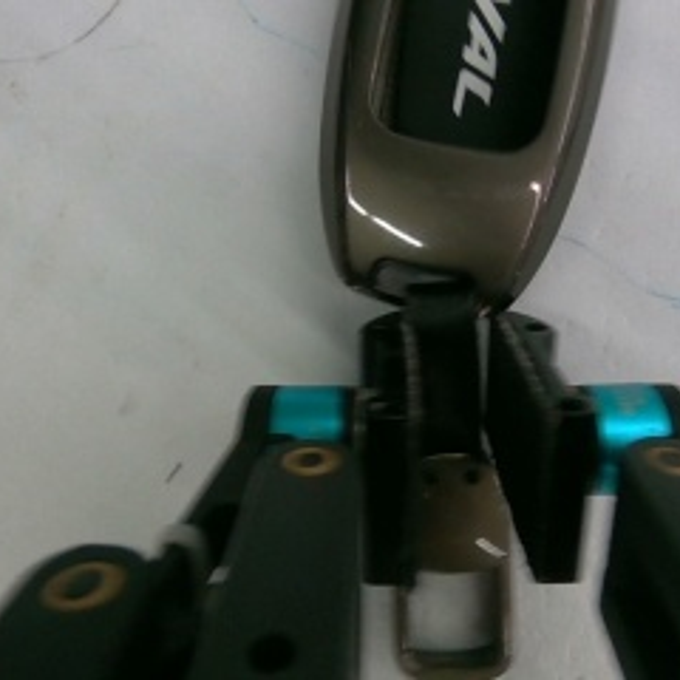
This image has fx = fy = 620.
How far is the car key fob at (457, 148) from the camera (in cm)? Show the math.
Actual size ≈ 3.3 cm
Edge pixels: (325, 140), (582, 156)
Size in pixels = √((582 − 325)² + (156 − 140)²) = 257 px
Depth = focal length × actual size ÷ size in pixels = 620 × 3.3 ÷ 257 = 8.0 cm
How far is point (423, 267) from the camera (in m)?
0.081
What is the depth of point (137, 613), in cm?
5.2
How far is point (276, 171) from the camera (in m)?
0.108
